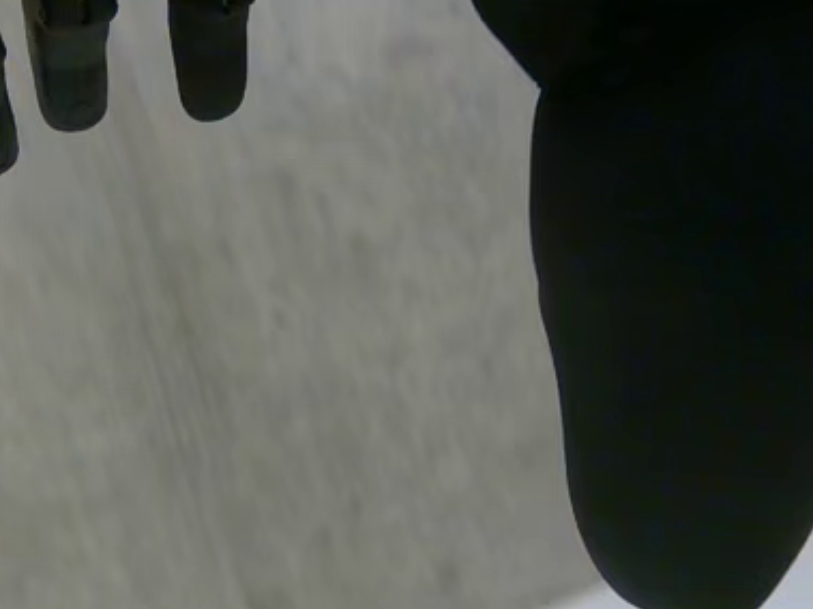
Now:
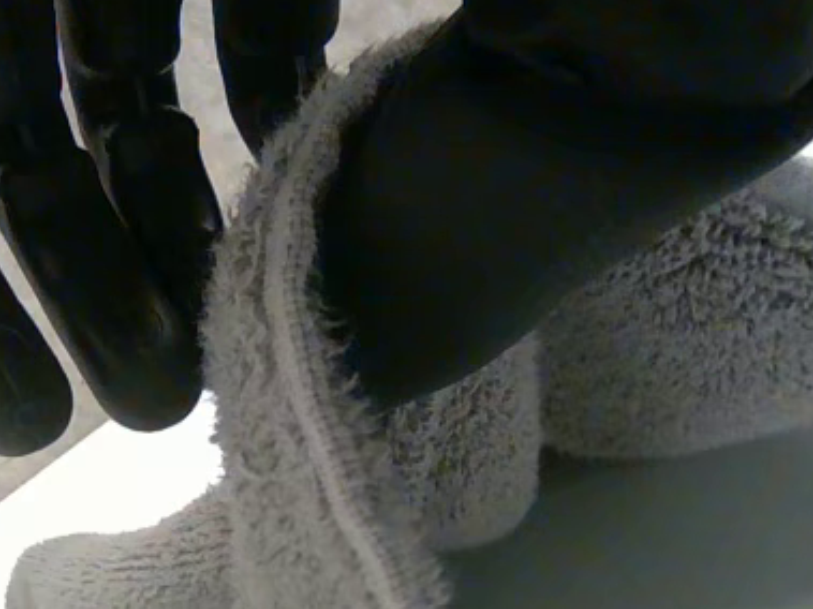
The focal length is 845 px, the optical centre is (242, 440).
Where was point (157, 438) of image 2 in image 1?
out of view
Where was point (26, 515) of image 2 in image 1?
out of view
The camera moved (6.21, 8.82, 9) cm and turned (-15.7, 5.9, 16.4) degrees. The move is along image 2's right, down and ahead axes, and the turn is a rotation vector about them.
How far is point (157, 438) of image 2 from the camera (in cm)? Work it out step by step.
Match in image 1: out of view, so can't triangulate
Estimated depth: about 61.5 cm
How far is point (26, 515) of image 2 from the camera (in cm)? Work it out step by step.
Match in image 1: out of view, so can't triangulate
Estimated depth: about 61.8 cm
